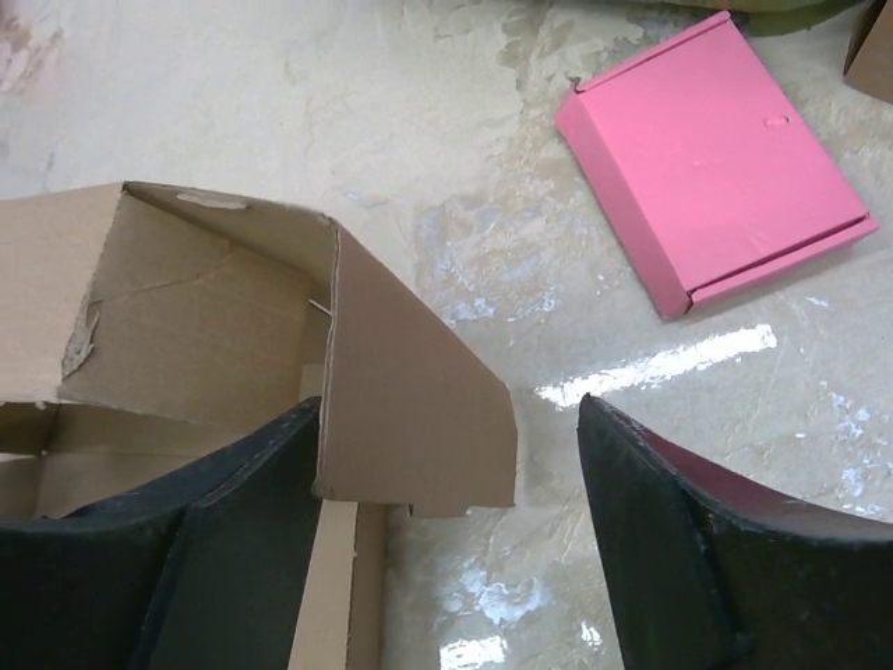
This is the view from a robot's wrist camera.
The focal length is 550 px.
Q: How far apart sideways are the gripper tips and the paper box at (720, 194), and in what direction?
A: It's 12.0 cm right.
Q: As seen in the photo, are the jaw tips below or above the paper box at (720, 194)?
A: The jaw tips appear below the paper box at (720, 194) in the photo.
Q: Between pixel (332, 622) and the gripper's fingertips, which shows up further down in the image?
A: Pixel (332, 622) is further down in the image.
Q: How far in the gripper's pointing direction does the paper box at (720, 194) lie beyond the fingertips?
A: 12.8 cm forward.
